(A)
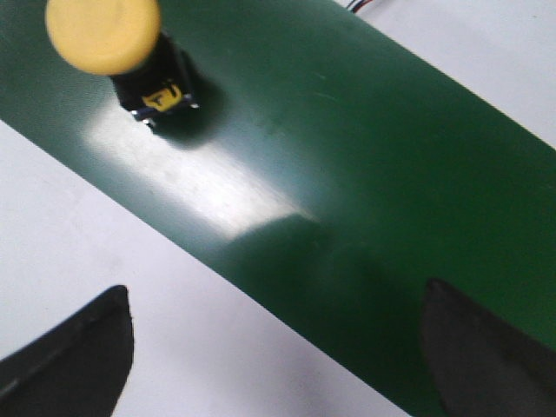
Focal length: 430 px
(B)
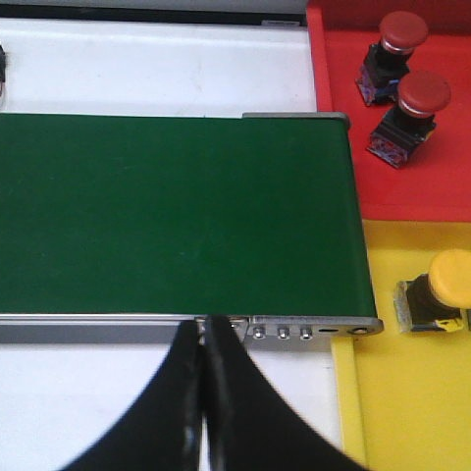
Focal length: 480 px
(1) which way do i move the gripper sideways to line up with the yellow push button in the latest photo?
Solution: right
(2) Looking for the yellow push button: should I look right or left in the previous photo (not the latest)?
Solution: left
